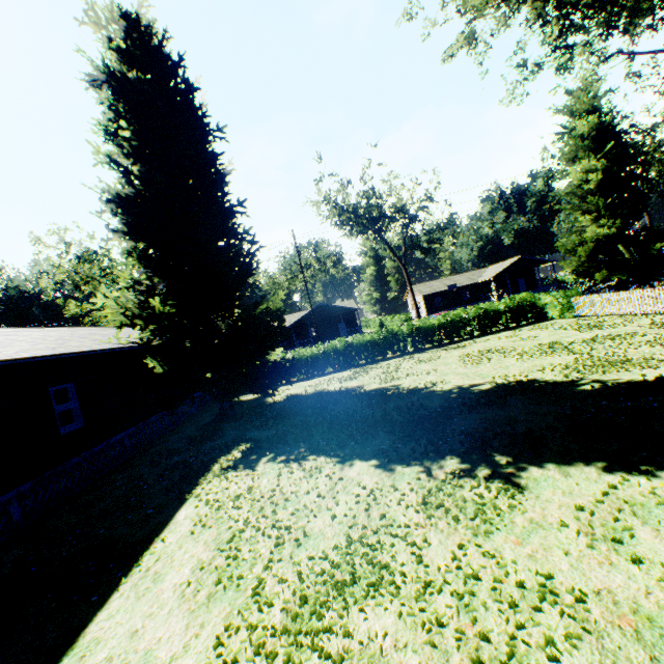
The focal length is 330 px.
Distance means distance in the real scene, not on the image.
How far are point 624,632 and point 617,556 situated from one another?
1.02 metres

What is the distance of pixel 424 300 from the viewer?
57.9 metres

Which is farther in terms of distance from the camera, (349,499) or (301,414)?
(301,414)

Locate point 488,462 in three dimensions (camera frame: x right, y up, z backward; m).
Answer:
(3.13, -2.61, -6.66)

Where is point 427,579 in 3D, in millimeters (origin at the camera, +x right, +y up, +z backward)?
(1186, -3057, -4102)

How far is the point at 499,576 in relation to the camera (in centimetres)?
401

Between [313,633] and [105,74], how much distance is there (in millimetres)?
20962

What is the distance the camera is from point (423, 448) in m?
7.97

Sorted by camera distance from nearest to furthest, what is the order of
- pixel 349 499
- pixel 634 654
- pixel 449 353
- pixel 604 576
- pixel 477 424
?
pixel 634 654, pixel 604 576, pixel 349 499, pixel 477 424, pixel 449 353

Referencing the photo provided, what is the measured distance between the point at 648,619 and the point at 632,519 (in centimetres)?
157

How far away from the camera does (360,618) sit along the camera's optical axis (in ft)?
12.8

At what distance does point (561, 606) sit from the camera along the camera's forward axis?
3.47 metres

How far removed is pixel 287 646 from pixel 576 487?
476cm

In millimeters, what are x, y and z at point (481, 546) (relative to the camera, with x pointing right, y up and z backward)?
(2050, -2929, -4539)

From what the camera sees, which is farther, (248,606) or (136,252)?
(136,252)

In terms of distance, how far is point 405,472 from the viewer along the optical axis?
7.05m

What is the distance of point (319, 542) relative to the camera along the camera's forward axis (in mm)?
5465

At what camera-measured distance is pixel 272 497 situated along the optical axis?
7.35m

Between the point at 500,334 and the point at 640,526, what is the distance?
1985 centimetres

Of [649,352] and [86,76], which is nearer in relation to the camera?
[649,352]

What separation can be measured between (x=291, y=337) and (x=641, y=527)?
51118mm

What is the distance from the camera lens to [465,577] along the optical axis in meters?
4.05

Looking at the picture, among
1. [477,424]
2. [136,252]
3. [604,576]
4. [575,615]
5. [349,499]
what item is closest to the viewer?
[575,615]
